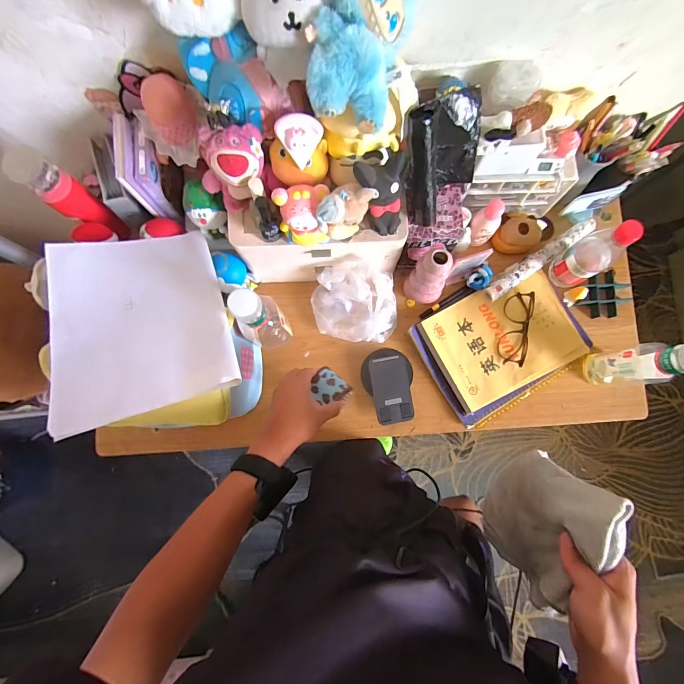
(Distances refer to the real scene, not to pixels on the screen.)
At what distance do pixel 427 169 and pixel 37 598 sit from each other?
183.6 centimetres

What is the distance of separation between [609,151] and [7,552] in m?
2.040

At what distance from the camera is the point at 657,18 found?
0.443m

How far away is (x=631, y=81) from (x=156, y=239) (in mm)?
745

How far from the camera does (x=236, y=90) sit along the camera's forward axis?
1.412 feet

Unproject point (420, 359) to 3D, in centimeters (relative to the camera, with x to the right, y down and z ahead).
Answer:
(14.7, 3.6, 64.7)

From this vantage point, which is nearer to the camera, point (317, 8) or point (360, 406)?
point (317, 8)

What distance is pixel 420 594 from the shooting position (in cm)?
28.9

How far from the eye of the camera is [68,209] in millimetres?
577

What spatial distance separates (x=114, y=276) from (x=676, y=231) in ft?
7.605

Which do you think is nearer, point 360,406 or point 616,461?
point 360,406

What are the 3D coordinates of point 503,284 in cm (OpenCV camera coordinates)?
(29.1, -9.9, 62.9)

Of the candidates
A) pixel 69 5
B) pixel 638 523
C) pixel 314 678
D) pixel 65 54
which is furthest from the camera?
pixel 638 523

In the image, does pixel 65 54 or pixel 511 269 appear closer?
pixel 65 54

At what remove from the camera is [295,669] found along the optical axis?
18.2 cm

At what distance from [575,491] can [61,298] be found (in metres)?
0.647

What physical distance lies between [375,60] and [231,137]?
0.177m

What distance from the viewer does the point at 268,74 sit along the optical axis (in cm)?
42.0

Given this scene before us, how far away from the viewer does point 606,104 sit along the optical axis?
56.0cm

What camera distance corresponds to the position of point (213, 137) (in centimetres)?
43.9

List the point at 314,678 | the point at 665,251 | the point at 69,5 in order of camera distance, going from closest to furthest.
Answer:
the point at 314,678
the point at 69,5
the point at 665,251

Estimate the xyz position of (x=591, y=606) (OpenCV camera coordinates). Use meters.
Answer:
(0.216, 0.230, 0.276)

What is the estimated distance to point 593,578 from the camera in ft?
0.932
